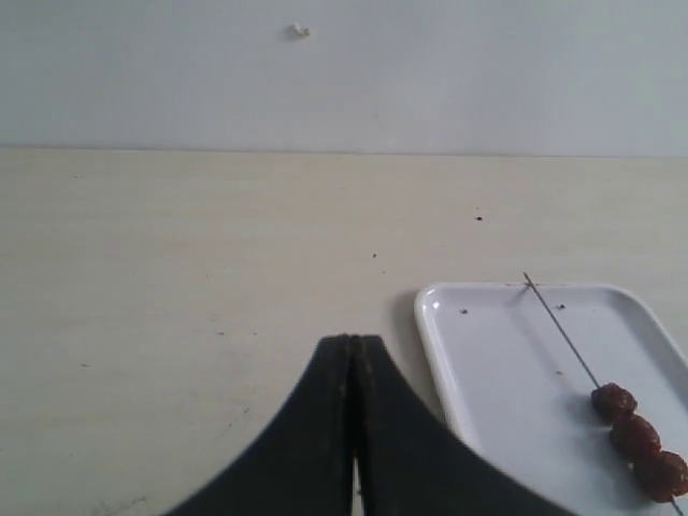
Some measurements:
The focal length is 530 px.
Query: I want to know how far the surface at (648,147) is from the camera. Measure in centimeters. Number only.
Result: 65.1
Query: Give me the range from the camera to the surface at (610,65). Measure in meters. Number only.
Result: 0.564
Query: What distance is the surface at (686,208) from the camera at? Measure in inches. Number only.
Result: 22.9
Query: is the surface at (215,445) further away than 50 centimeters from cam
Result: No
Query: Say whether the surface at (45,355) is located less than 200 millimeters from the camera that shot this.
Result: No
